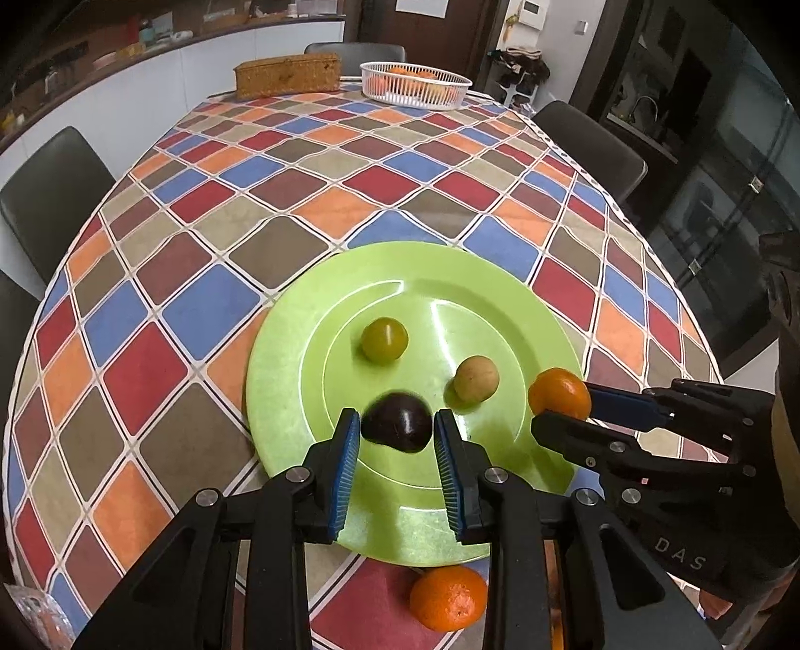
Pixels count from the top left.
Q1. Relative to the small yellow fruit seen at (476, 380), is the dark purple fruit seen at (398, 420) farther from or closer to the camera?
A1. closer

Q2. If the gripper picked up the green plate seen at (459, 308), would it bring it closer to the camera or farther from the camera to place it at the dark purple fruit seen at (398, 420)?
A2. closer

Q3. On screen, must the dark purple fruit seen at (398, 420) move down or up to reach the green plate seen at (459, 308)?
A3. up

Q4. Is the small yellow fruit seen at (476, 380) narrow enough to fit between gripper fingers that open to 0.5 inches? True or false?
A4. false

